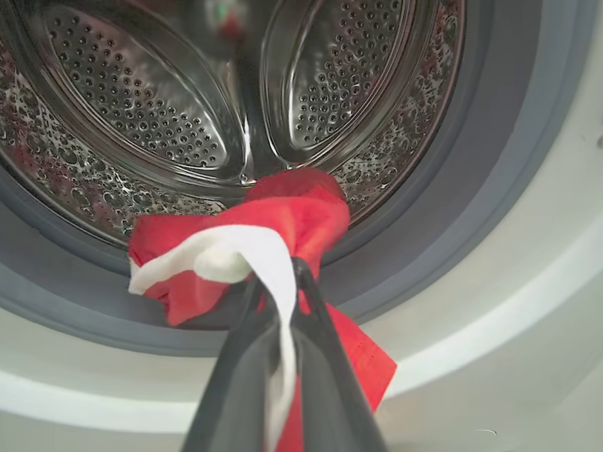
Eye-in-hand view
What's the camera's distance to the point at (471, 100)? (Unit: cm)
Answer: 17.5 centimetres
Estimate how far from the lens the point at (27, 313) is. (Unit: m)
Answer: 0.190 metres
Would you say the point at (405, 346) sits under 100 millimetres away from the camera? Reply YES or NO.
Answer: NO
